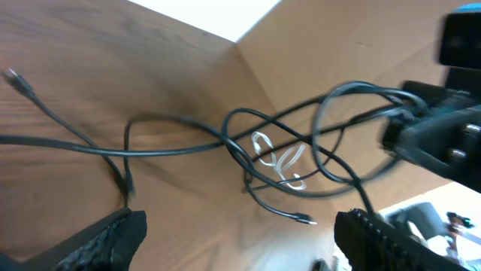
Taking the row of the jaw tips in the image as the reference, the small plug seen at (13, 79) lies above it.
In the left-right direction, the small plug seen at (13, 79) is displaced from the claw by 0.263 meters left.
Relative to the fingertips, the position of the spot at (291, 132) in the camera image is higher.
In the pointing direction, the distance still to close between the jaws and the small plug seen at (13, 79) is 0.207 meters.
